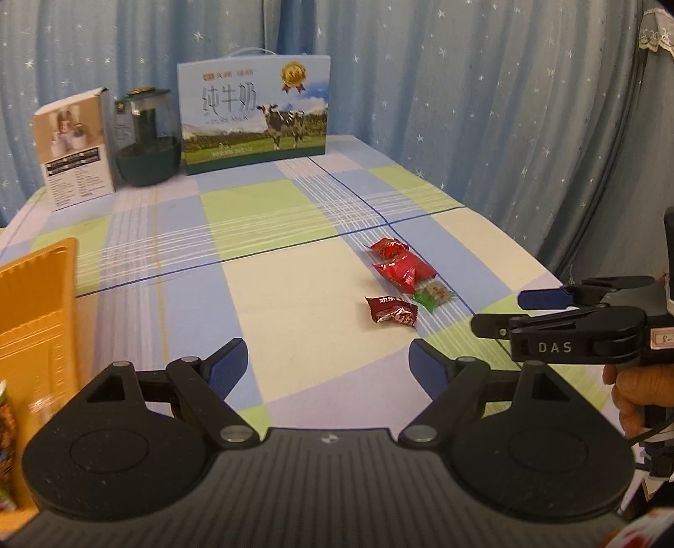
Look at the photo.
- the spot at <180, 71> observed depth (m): 0.390
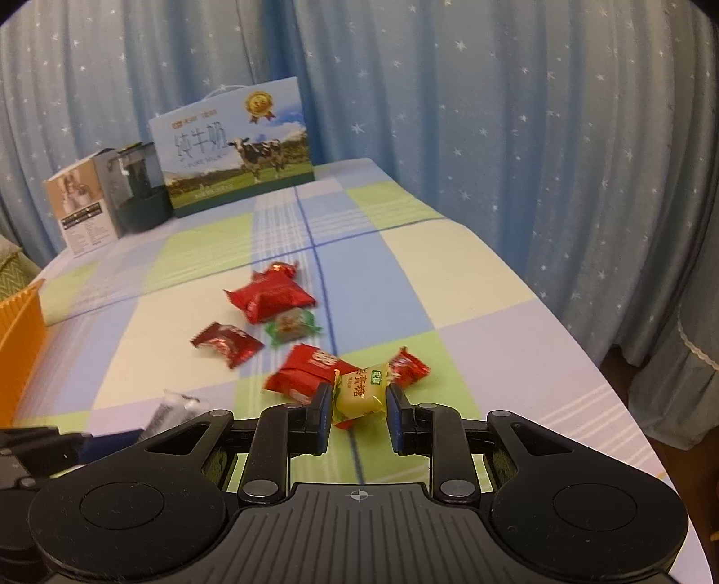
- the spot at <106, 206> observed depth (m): 0.493
